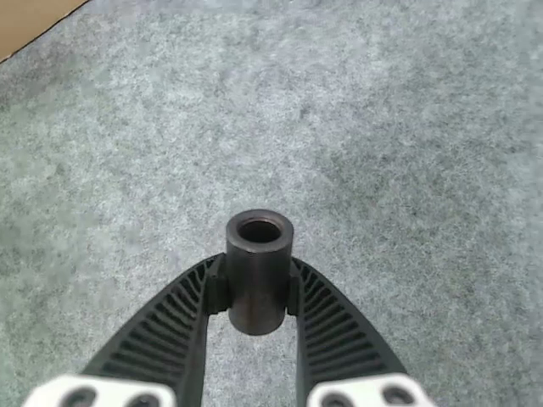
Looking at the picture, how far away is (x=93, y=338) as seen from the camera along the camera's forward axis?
22.2cm

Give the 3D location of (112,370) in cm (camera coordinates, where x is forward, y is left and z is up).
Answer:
(8.0, 3.5, -3.5)

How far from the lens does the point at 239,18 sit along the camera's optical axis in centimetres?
23.9

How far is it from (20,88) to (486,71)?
29.6 centimetres

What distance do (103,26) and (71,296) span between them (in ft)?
0.58

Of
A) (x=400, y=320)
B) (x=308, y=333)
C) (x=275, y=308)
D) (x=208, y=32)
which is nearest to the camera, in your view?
(x=308, y=333)

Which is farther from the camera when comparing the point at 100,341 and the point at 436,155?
the point at 100,341

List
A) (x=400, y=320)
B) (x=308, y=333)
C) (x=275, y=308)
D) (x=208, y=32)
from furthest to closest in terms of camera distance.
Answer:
1. (x=208, y=32)
2. (x=400, y=320)
3. (x=275, y=308)
4. (x=308, y=333)

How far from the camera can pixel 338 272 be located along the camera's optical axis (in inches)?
7.89

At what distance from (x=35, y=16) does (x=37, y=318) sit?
197 millimetres

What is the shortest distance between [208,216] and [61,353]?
0.12 meters

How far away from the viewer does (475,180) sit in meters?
0.19

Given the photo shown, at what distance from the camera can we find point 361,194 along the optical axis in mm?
205

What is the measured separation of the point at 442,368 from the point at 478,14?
0.18 m

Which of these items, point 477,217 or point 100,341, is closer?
point 477,217

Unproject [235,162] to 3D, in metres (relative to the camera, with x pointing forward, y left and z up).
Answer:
(0.223, 0.026, 0.024)

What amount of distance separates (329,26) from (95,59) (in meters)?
0.16

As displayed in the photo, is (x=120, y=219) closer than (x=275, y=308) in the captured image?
No

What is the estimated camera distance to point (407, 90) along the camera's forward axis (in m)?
0.21

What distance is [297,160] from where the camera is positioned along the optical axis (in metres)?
0.21

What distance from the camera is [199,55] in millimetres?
240

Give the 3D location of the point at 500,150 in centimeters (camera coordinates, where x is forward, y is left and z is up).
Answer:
(19.4, -11.2, 2.7)

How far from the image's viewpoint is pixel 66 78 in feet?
0.85
